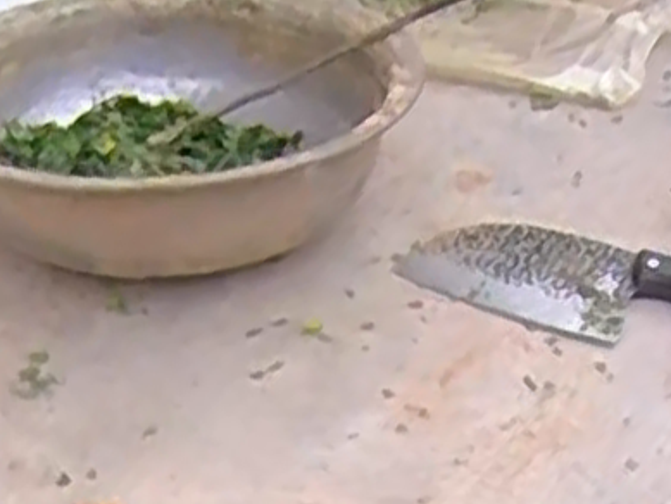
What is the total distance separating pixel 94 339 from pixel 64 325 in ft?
0.08

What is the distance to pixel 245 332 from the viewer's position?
75.2cm

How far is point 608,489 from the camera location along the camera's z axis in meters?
0.64

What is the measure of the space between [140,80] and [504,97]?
28.7cm

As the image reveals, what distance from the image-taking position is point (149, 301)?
2.552 ft

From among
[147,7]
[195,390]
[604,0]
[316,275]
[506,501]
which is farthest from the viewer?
[604,0]

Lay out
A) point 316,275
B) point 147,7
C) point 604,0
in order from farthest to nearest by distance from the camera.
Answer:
point 604,0, point 147,7, point 316,275

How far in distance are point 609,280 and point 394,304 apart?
13.7 centimetres

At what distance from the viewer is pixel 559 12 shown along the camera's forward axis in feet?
3.27

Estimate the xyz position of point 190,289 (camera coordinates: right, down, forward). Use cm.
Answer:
(-9.3, 2.4, 78.1)

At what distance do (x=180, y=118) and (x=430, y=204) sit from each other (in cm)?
19.8

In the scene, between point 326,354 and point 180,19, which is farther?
point 180,19

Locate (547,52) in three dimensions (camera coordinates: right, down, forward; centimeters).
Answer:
(17.3, -16.2, 99.0)

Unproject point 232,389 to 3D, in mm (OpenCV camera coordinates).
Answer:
(-60, 79, 706)

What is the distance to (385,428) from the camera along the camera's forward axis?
0.68 metres

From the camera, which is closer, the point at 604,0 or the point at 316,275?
the point at 316,275

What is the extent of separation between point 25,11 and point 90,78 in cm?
7.0

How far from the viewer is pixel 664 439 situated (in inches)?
26.24

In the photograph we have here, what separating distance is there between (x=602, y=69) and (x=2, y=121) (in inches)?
18.43

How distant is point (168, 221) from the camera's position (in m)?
0.69

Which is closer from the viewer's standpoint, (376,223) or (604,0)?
(376,223)

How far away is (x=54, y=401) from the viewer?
702 mm

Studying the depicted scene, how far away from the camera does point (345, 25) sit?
867 mm
